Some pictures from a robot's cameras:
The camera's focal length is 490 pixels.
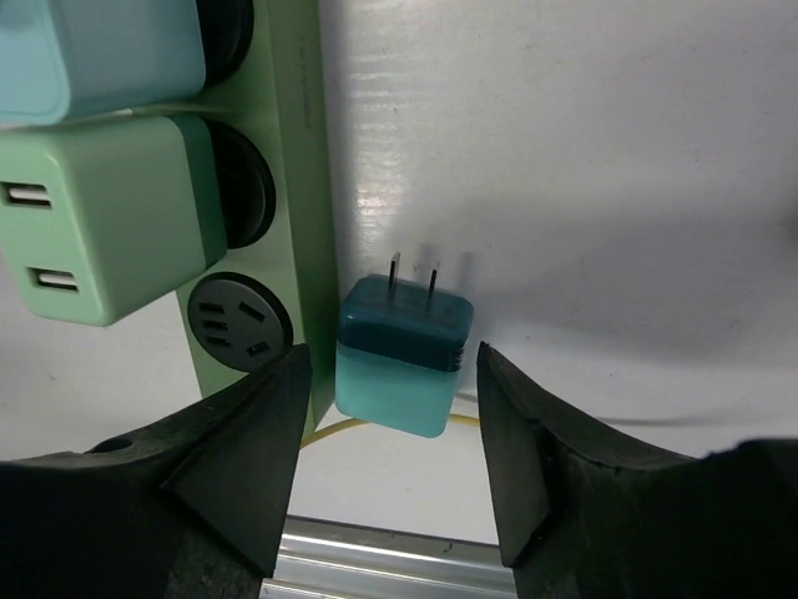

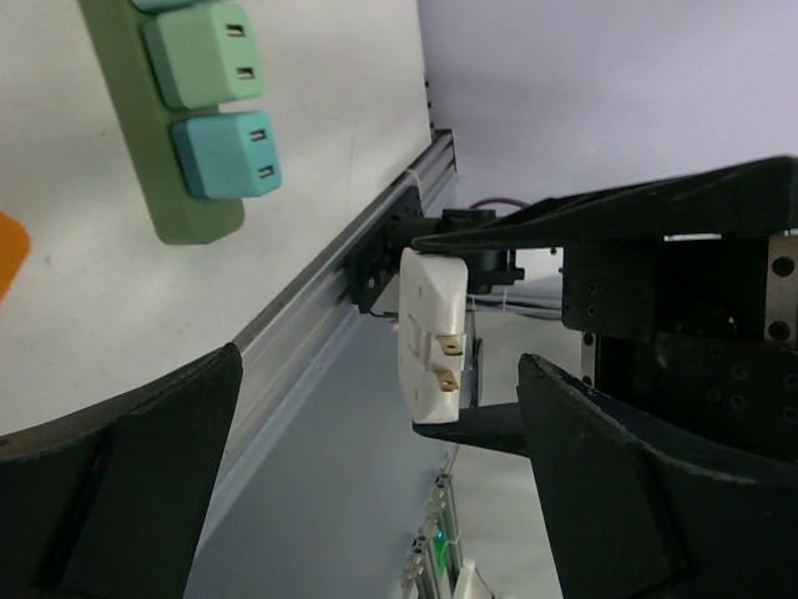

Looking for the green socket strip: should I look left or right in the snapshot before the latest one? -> left
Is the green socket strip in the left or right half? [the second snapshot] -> left
